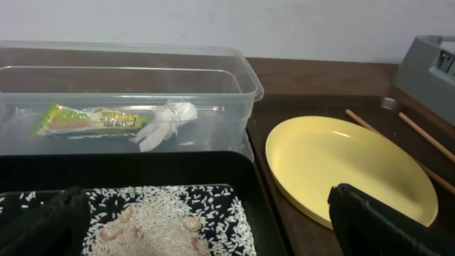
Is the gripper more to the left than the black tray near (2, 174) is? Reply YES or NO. NO.
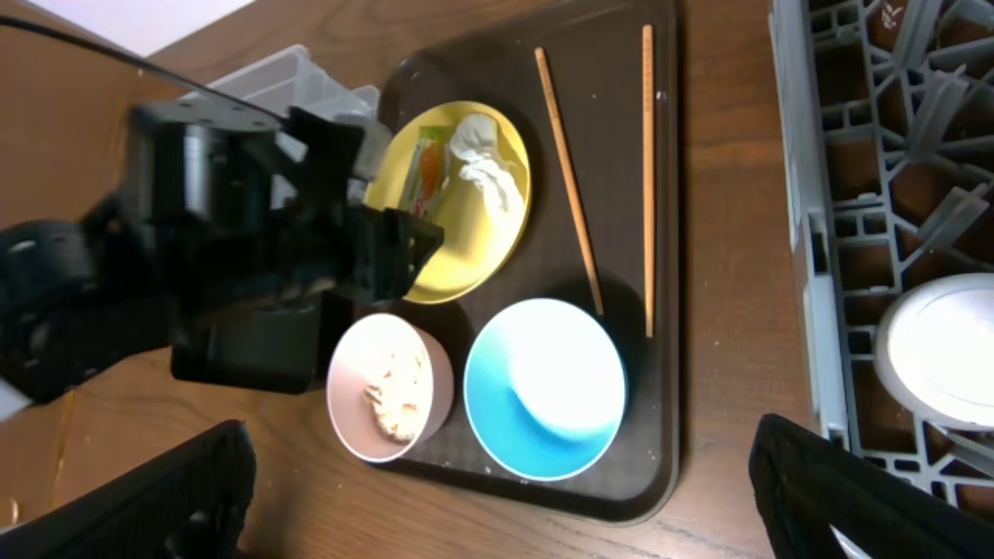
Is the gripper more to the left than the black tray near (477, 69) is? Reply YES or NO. NO.
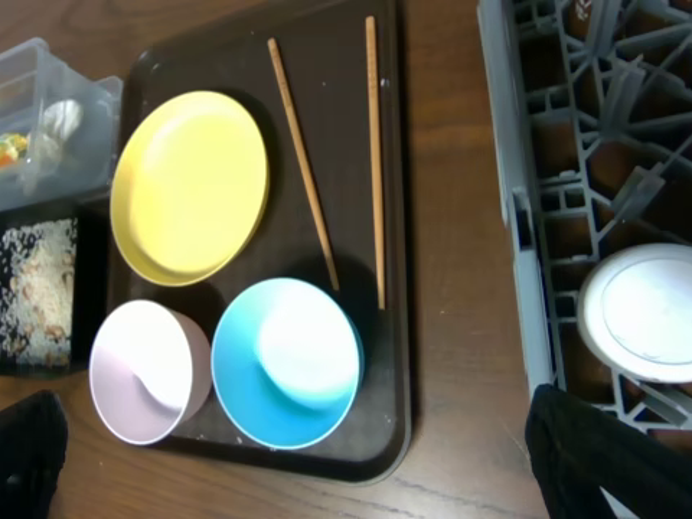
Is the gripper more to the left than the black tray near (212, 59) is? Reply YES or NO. NO.
